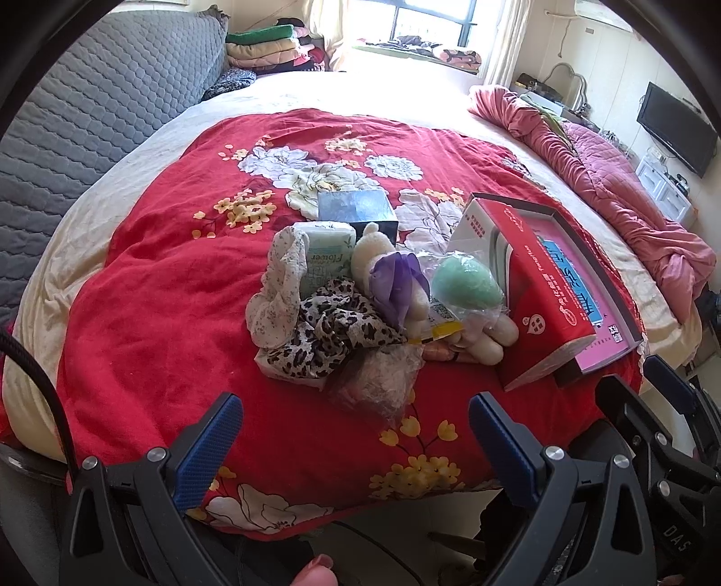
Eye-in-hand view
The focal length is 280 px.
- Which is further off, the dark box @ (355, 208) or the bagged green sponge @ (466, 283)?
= dark box
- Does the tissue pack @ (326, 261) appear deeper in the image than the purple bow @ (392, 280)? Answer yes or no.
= yes
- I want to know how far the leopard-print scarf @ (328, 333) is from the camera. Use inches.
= 7.0
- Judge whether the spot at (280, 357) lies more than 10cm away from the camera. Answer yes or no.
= yes
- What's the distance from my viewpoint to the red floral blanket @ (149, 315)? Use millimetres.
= 218
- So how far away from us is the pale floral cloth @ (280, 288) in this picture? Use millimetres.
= 182
